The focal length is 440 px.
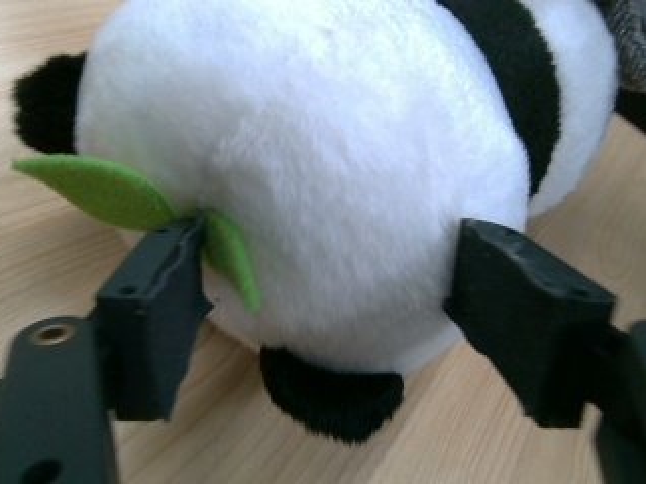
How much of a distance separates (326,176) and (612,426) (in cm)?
6.7

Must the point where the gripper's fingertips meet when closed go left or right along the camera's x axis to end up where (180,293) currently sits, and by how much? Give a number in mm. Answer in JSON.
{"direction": "left", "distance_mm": 27}

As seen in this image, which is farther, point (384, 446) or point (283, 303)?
point (384, 446)

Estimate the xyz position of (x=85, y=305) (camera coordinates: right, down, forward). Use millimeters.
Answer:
(-81, 22, 143)

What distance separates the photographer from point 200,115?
0.099 m

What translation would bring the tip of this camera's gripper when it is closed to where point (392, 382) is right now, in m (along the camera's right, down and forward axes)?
(0.019, 0.036, 0.009)

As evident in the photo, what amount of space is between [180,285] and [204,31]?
0.062m

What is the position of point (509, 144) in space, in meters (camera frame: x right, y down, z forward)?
(0.049, -0.026, 0.121)

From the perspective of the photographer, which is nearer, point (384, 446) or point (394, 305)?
point (394, 305)

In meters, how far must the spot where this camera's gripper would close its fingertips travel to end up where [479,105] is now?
0.054

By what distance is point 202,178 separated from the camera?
0.327 feet

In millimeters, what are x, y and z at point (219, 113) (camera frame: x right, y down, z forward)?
(-24, -29, 99)

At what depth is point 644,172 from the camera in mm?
416

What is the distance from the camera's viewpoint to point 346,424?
11.3 cm

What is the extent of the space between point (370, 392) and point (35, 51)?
0.717 feet

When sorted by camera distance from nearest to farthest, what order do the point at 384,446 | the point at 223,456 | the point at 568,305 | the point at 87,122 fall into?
the point at 568,305 < the point at 87,122 < the point at 223,456 < the point at 384,446

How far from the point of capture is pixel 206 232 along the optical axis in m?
0.094

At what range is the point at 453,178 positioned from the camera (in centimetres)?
10.6

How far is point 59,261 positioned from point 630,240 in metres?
0.361

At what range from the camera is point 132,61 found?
0.328ft

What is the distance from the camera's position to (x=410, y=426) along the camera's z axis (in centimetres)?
17.1

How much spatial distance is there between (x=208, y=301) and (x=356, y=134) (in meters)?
0.051

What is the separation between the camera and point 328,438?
15.4 centimetres

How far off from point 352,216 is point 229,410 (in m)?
0.085

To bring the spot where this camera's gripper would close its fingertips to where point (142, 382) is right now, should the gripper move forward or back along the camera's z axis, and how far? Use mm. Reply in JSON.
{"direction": "back", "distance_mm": 43}

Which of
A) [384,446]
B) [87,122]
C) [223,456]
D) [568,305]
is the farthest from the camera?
[384,446]

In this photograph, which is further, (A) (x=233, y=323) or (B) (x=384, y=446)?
(B) (x=384, y=446)
